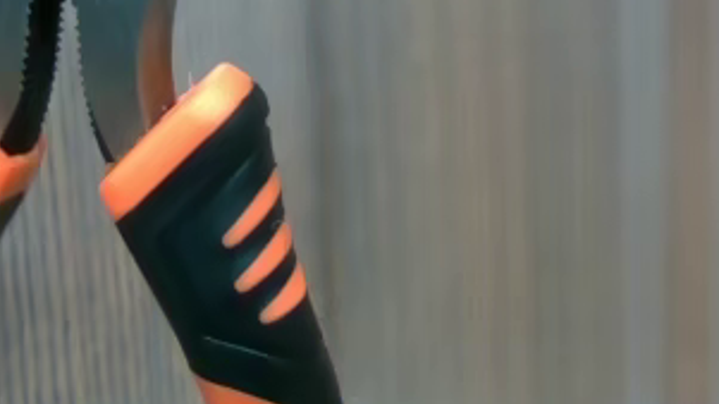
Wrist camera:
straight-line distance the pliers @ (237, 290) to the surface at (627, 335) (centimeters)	17.4
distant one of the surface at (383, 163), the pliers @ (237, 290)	surface at (383, 163)
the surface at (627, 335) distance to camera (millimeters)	221
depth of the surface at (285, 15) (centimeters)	16.5
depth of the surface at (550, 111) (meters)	0.201
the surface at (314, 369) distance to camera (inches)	3.0
